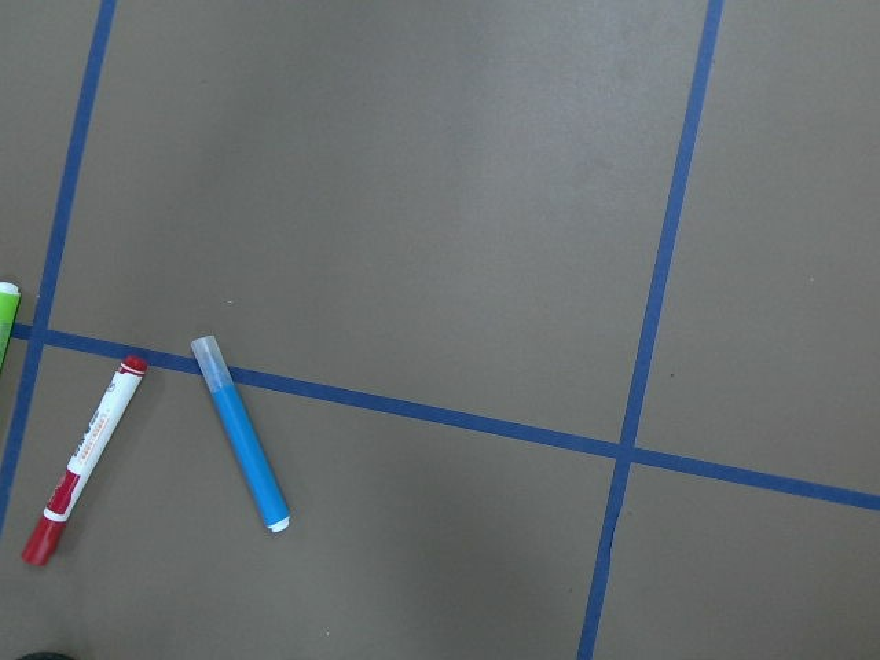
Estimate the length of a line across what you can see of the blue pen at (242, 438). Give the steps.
Real size ≈ 13.3 cm
Opposite edges: (200, 339), (282, 530)
Size in pixels = √((282 − 200)² + (530 − 339)²) = 208 px
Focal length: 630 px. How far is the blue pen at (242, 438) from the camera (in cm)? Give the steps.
Depth = focal length × real size ÷ size in pixels = 630 × 13.3 ÷ 208 = 40.3 cm
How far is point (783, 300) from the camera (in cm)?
42.8
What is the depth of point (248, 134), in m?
0.424
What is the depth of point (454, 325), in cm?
42.3
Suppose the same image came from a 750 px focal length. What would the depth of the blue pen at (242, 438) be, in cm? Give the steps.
Depth = focal length × real size ÷ size in pixels = 750 × 13.3 ÷ 208 = 48.0 cm
